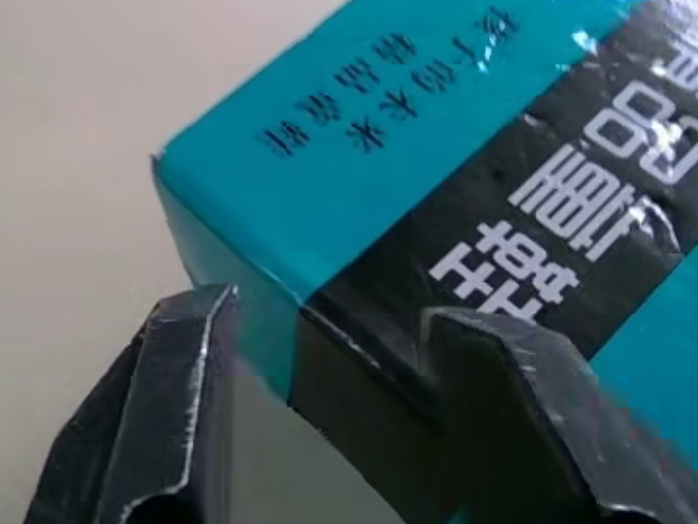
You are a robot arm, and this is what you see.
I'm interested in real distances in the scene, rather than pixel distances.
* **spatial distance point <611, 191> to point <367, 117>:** 44 millimetres
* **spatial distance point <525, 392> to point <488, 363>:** 9 millimetres
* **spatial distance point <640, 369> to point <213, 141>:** 79 millimetres
